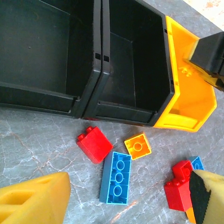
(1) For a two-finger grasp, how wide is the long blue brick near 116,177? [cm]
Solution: Around 3.7cm.
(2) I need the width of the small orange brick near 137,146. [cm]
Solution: Around 3.4cm.
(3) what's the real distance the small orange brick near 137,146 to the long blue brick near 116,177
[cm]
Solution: Around 5.8cm.
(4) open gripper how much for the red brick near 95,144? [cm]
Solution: Around 4.2cm.
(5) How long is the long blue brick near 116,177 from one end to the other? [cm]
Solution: Around 6.4cm.
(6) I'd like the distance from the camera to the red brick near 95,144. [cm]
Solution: Around 23.9cm.
